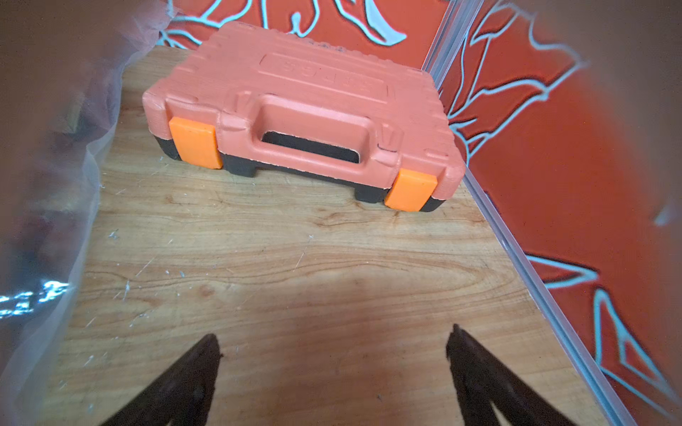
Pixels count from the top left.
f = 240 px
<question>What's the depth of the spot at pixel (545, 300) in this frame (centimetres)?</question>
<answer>25.0 cm</answer>
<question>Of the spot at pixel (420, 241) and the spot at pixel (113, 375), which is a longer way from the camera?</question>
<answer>the spot at pixel (420, 241)</answer>
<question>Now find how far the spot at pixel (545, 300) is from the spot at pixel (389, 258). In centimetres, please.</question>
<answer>18.6 cm</answer>
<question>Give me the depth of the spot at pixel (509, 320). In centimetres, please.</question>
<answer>19.4 cm</answer>
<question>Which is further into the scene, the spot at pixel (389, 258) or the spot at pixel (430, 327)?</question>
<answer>the spot at pixel (389, 258)</answer>
